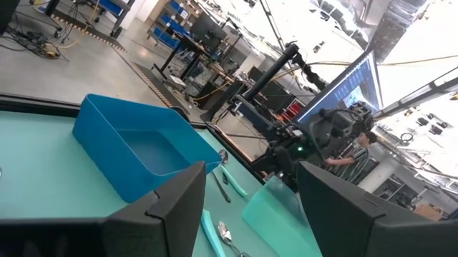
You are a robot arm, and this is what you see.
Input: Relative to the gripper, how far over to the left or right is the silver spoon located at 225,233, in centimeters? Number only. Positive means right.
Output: -2.2
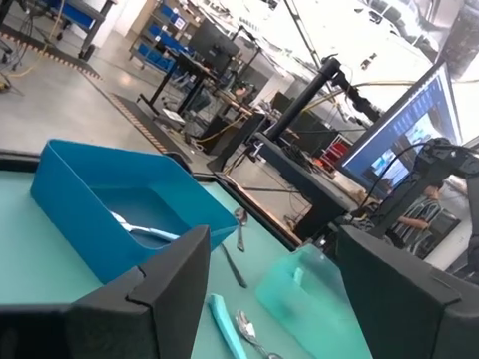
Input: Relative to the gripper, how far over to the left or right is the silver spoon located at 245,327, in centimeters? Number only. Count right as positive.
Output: -1.0
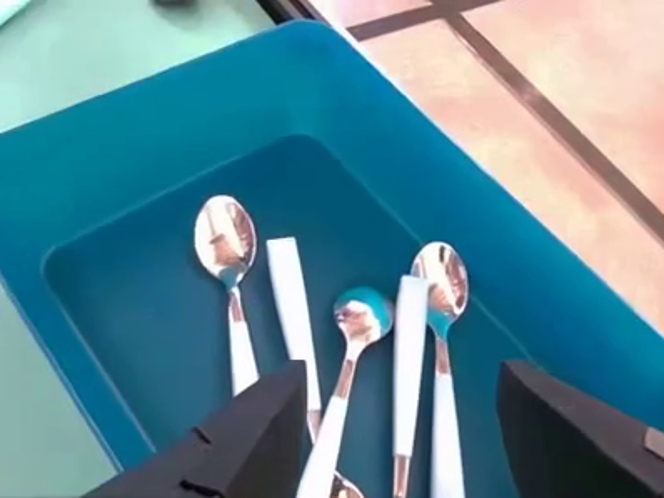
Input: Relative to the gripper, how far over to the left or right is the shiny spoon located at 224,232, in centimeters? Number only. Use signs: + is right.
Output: -8.1
